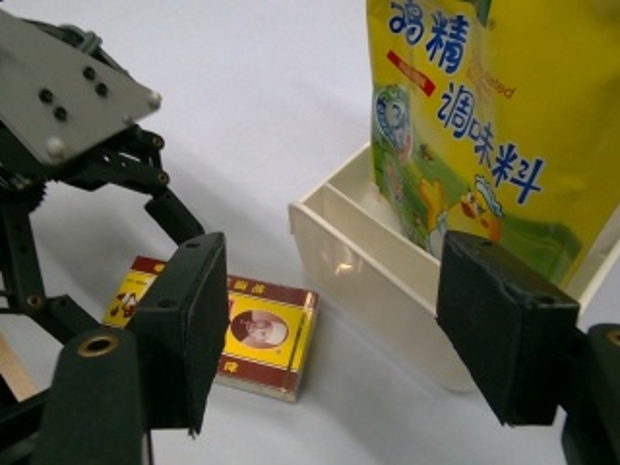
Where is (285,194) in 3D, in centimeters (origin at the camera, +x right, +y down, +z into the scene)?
(-1.9, -2.9, 32.2)

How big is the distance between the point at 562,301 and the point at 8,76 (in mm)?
183

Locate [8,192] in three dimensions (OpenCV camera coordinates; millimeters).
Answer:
(-133, -17, 180)

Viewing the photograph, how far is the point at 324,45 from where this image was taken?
431 millimetres

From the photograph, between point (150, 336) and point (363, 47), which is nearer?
point (150, 336)

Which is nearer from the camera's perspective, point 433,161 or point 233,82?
point 433,161

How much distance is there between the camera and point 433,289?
23.1 cm

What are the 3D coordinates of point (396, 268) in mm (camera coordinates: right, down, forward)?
(49, 21, 242)

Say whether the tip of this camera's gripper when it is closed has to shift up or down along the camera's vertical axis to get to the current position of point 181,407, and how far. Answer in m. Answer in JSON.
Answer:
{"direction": "down", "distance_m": 0.024}

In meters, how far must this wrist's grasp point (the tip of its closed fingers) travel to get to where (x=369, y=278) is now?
0.084

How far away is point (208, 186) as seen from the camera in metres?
0.329

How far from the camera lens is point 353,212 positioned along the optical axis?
0.785ft

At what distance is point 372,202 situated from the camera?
0.996ft

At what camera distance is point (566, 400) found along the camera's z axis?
7.1cm

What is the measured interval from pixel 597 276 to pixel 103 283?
0.282 meters

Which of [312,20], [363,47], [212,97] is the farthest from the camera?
[312,20]

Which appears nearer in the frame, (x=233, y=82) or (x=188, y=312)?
(x=188, y=312)

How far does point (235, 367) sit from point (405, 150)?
0.475 feet

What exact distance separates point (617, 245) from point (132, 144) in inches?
9.49

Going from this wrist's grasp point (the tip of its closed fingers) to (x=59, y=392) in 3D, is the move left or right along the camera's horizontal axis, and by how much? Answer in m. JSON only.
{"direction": "left", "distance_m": 0.039}

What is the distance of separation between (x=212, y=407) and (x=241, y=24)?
0.400m

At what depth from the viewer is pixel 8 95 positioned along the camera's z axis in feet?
0.486

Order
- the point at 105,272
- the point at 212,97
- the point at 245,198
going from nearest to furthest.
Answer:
the point at 105,272, the point at 245,198, the point at 212,97

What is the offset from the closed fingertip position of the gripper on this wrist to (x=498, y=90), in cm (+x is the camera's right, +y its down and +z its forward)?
(5.4, -5.2, 2.2)

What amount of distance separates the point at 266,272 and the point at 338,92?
0.195 metres

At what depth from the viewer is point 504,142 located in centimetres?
14.0

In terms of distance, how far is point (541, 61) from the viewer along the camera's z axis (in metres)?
0.118
